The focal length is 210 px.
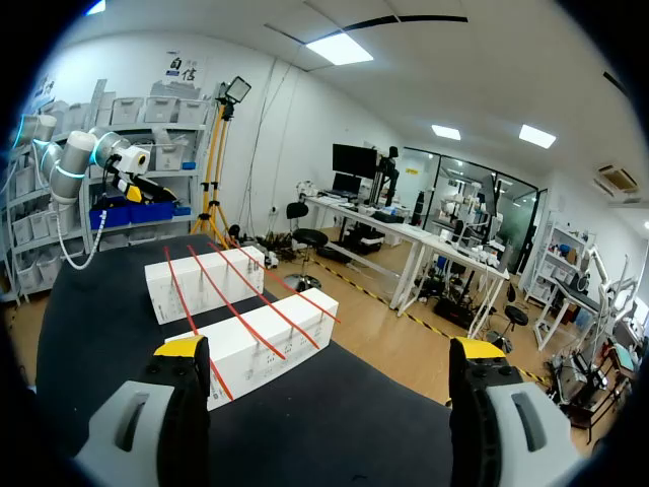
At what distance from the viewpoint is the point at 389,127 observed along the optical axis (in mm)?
4572

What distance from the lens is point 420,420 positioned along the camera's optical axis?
0.24m

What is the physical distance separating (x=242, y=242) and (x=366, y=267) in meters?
1.57

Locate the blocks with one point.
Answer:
(264, 350)

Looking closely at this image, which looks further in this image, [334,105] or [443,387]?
[334,105]

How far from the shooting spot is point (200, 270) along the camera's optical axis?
36.5 centimetres

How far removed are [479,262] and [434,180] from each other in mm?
4479

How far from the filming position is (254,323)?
0.27m

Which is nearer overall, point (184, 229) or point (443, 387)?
point (443, 387)

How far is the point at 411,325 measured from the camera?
173.8cm

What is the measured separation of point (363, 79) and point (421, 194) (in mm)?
3006

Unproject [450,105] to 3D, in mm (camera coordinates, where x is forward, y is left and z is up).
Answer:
(2329, -1842, 2185)

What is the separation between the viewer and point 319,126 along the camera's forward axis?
9.975 feet

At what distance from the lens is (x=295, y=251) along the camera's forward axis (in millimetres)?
2797

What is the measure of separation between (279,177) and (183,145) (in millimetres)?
1676

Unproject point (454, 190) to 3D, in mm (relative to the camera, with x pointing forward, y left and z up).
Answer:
(4773, -3266, 1519)

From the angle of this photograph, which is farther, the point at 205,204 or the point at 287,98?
the point at 287,98

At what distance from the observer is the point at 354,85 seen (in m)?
2.74
